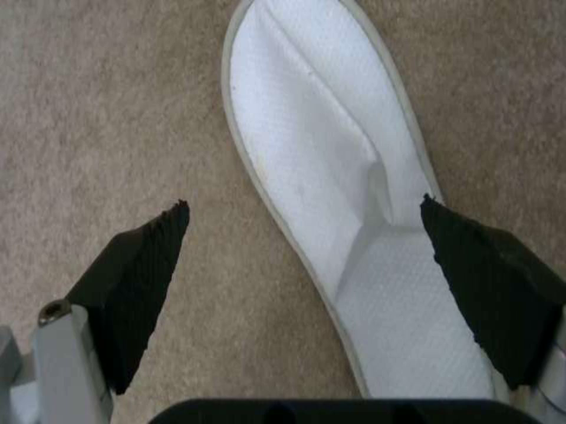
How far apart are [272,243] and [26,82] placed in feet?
0.899

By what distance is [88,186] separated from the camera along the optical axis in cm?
26.7

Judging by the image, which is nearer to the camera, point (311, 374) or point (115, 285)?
point (115, 285)

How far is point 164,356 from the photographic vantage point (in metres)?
0.249

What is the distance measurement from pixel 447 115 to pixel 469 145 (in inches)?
0.78

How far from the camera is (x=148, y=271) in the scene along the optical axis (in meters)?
0.093

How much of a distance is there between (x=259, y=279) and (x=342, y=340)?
0.235 ft

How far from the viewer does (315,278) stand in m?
0.212

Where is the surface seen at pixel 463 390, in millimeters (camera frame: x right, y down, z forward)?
(117, 87, 184)

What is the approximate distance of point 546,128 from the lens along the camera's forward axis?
17.3 cm

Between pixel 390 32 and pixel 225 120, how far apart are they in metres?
0.131

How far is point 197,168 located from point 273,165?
0.074 m

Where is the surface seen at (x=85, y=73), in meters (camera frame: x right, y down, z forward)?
(-0.184, -0.096, 0.263)

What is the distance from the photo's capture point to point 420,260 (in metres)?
0.184

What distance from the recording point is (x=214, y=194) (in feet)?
0.776

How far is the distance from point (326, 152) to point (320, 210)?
0.098 feet

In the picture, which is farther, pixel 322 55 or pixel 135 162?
pixel 135 162

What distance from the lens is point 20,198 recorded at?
0.942 feet

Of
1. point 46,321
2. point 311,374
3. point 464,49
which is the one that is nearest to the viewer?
point 46,321

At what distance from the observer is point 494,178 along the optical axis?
0.181m

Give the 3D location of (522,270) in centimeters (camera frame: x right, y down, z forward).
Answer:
(6.4, 1.2, 7.7)

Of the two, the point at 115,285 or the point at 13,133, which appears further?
the point at 13,133

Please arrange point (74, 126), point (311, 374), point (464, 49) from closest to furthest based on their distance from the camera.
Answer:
point (464, 49) < point (311, 374) < point (74, 126)
